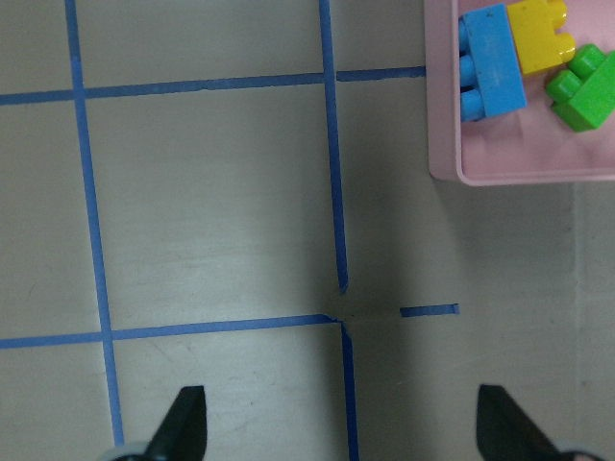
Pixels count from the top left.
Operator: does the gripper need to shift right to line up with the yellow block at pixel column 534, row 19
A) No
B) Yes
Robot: B
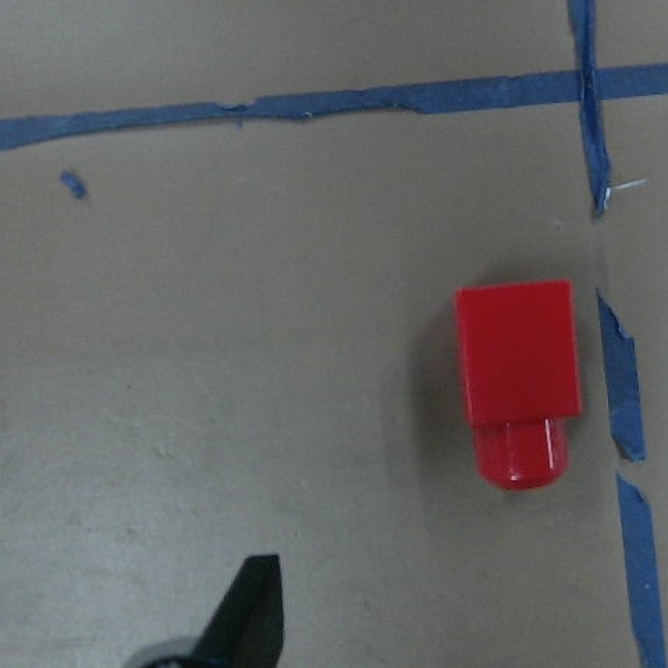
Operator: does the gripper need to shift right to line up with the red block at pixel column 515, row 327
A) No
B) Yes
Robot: B
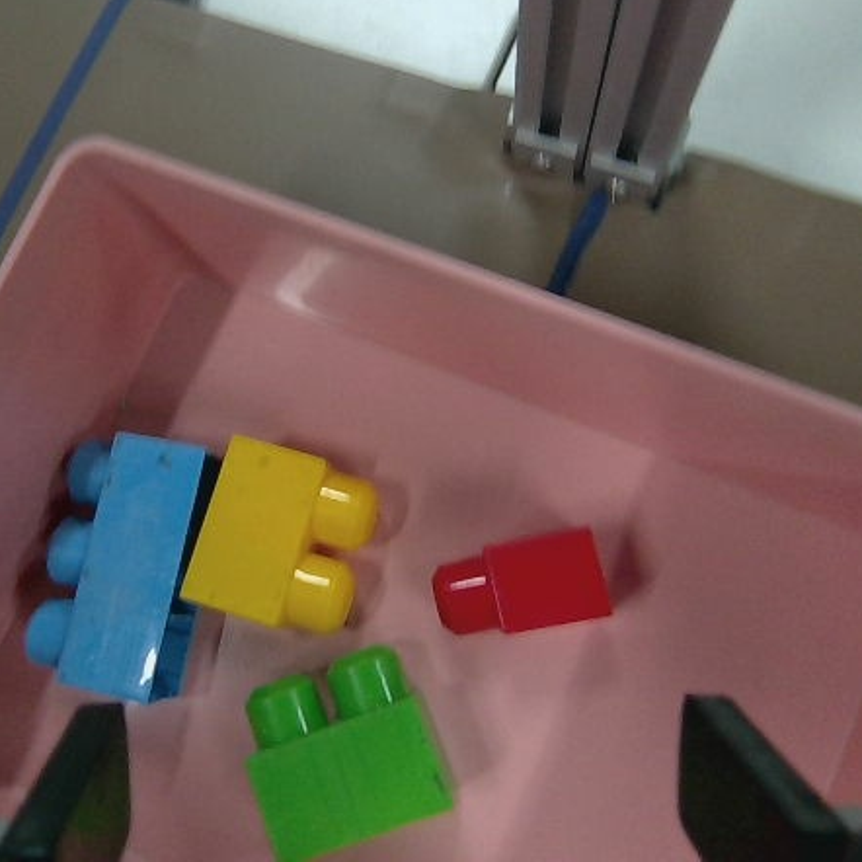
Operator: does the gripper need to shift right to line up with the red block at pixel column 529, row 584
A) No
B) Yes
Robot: B
